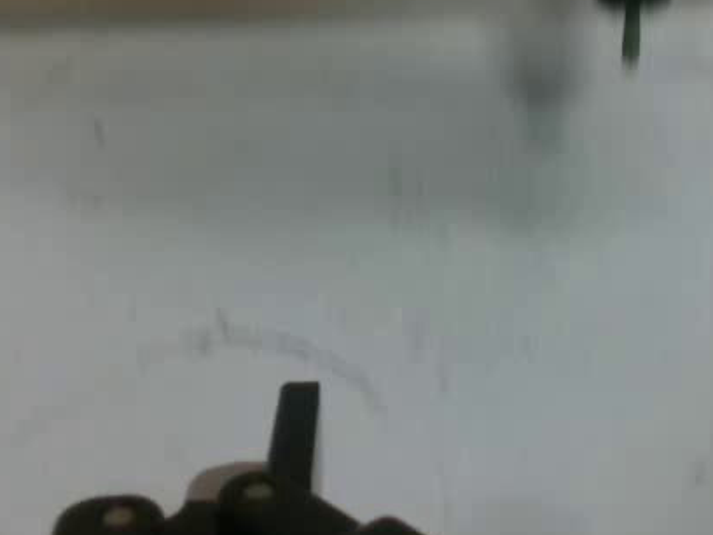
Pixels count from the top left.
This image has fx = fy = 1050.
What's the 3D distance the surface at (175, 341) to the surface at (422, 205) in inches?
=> approx. 2.9 inches
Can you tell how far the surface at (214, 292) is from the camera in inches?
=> approx. 10.9 inches
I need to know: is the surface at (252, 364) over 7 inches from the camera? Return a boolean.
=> true
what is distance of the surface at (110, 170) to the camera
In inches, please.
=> approx. 10.9 inches
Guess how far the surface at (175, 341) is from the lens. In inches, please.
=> approx. 11.0 inches
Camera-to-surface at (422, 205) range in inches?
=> approx. 10.8 inches
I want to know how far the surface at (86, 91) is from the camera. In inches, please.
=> approx. 10.8 inches
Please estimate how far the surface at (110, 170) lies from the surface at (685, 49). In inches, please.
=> approx. 6.0 inches
